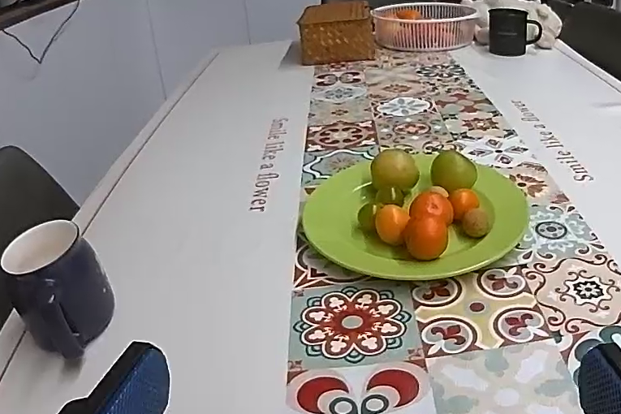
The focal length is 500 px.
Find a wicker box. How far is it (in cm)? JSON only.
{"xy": [336, 32], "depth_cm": 100.7}
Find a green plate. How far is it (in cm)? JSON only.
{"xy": [331, 230], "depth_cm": 47.6}
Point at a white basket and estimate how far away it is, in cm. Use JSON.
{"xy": [444, 25], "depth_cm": 104.8}
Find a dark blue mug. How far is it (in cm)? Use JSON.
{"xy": [56, 282], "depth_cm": 33.0}
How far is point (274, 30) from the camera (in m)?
2.027
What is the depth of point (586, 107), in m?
0.751
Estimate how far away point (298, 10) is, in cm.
199.0
